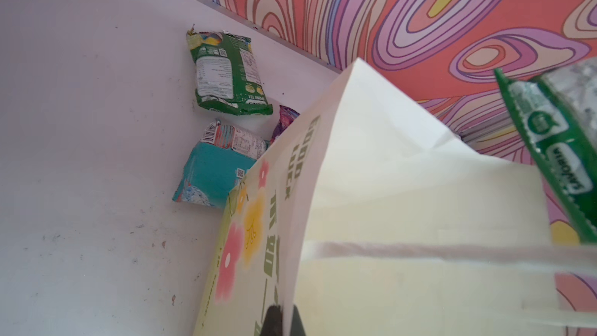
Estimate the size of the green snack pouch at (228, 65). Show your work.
Physical size ~ 13.7 cm
Edges: (223, 32), (236, 114)
Apparent size = sqrt((236 - 223)**2 + (114 - 32)**2) = 83 px
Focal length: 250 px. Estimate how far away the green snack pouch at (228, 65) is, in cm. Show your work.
Depth = focal length * physical size / apparent size = 250 * 13.7 / 83 = 41.3 cm
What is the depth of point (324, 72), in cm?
57.8
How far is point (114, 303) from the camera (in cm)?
28.1
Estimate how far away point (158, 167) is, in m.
0.345
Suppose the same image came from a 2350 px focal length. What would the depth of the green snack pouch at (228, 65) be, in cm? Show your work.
Depth = focal length * physical size / apparent size = 2350 * 13.7 / 83 = 387.9 cm
